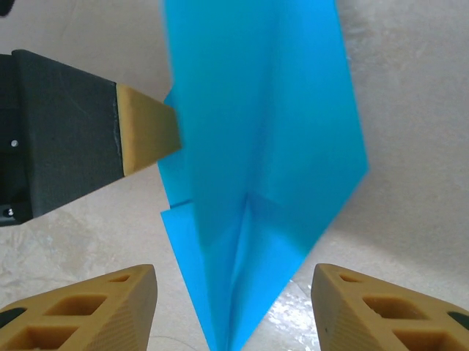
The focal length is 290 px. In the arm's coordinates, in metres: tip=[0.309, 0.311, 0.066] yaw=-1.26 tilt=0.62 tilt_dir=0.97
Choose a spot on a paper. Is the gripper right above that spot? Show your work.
Paper: pixel (269, 164)
Where the gripper would land: (275, 245)
Error right in the picture: about -0.003 m
Error up in the picture: about 0.039 m
Picture right, in the arm's axes = (cos(yaw), sin(yaw)) = (cos(-1.26), sin(-1.26)) = (0.306, -0.952)
Picture up, in the arm's axes = (-sin(yaw), cos(yaw)) = (0.952, 0.306)
Move = error right * picture right + error up * picture up = -0.003 * (0.306, -0.952) + 0.039 * (0.952, 0.306) = (0.036, 0.015) m
Target = tip + move = (0.309, 0.311) + (0.036, 0.015) = (0.345, 0.326) m
Distance to move = sqrt(0.036^2 + 0.015^2) = 0.039 m
Lined up (within 0.02 m)? 0.039 >= 0.02, so no
